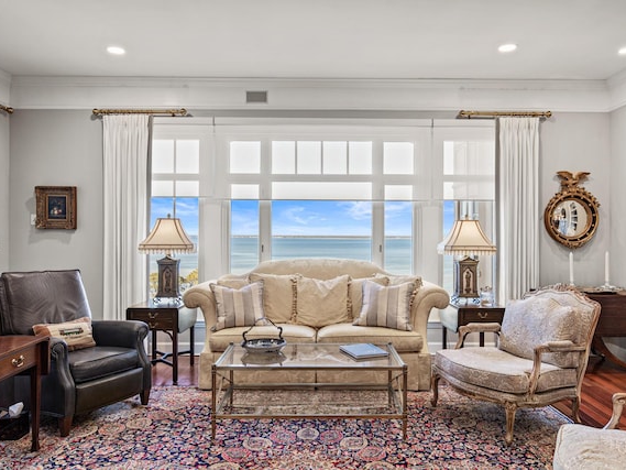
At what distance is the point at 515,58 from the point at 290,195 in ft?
7.78

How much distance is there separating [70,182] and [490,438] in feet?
14.1

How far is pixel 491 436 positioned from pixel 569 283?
7.77 feet

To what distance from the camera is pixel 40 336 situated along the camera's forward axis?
8.79ft

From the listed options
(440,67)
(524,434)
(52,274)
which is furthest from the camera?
(440,67)

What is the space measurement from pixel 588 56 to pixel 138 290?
457 cm

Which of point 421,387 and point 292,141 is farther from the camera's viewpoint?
point 292,141

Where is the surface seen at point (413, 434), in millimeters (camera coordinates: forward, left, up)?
(2796, -606, -1204)

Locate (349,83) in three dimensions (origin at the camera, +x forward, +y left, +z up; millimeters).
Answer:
(4545, -357, 1488)

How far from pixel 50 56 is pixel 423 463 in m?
4.28

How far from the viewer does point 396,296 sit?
3.74 m

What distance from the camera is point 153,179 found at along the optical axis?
4.68 m

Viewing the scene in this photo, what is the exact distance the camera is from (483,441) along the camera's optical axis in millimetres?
2695

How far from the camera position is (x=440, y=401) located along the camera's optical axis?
11.0ft

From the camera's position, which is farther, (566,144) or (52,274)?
(566,144)

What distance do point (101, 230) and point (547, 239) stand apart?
4.42 meters

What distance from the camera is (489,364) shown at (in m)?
2.87

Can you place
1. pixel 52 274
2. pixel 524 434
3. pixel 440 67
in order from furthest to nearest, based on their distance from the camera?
pixel 440 67, pixel 52 274, pixel 524 434

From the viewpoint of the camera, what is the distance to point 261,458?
253 cm

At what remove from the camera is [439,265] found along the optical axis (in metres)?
4.66

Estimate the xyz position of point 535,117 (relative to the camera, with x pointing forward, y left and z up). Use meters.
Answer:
(4.54, -2.19, 1.16)

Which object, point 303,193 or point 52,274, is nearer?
point 52,274

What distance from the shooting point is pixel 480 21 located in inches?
130
